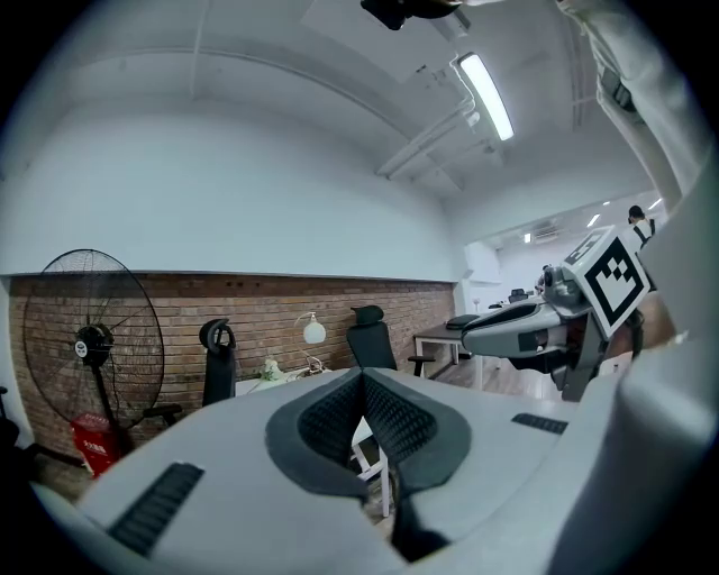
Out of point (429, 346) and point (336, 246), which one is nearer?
point (336, 246)

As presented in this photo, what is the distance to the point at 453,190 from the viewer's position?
269.3 cm

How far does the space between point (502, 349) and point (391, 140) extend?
95.38 inches

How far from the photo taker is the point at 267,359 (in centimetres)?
94.6

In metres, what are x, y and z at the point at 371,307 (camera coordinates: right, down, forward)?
(0.078, 0.172, 1.475)

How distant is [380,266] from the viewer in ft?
5.308

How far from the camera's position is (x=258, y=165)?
1.001 metres

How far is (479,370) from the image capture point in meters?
1.389

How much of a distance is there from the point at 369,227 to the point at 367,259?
1.144 feet

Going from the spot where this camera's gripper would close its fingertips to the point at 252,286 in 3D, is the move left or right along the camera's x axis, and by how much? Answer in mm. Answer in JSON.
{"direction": "left", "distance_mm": 757}

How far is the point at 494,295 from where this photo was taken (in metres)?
4.755

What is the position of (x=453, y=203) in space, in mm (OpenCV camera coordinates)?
(1755, -1625, 2843)

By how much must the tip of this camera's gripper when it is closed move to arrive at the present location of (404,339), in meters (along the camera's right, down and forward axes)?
(0.489, 0.556, 1.783)

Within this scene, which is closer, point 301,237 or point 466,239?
point 301,237

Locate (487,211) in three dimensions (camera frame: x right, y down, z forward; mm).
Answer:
(2183, -1336, 2424)

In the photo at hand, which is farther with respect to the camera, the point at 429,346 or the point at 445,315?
the point at 445,315

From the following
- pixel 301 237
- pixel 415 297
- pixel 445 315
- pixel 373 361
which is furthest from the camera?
pixel 445 315

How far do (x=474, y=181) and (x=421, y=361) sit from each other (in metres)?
3.227

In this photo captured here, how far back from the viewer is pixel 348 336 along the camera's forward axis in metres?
1.206

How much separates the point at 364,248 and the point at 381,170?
3.680ft

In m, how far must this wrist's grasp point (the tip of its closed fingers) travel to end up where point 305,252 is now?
1.179

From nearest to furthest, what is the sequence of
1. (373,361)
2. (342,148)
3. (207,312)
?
(207,312)
(373,361)
(342,148)

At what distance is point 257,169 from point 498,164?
344.3 centimetres

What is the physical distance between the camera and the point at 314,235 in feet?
4.035

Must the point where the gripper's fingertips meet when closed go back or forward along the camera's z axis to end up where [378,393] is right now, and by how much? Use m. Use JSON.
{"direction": "back", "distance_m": 0.023}

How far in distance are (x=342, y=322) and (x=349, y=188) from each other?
1300 millimetres

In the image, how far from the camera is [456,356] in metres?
2.580
